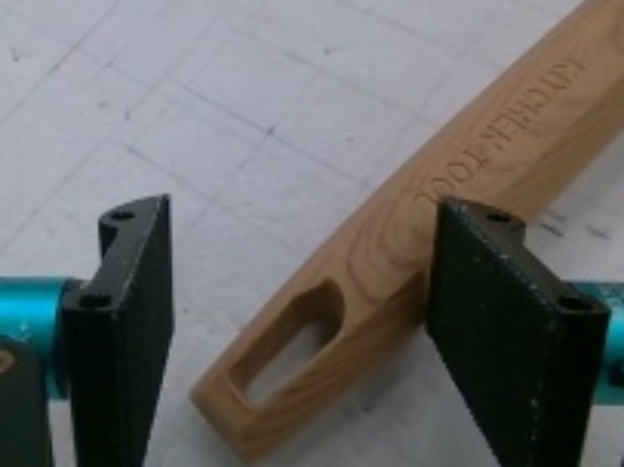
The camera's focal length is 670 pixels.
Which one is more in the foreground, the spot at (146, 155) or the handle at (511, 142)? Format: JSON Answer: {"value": "handle at (511, 142)"}
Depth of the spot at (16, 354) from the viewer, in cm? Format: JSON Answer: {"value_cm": 6.6}
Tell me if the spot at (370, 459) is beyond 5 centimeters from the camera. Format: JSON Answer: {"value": true}
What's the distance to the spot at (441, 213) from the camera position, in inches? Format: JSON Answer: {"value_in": 3.7}
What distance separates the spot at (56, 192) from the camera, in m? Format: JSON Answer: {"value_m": 0.140}
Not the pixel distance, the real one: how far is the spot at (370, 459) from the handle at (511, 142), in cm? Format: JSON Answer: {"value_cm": 5.6}
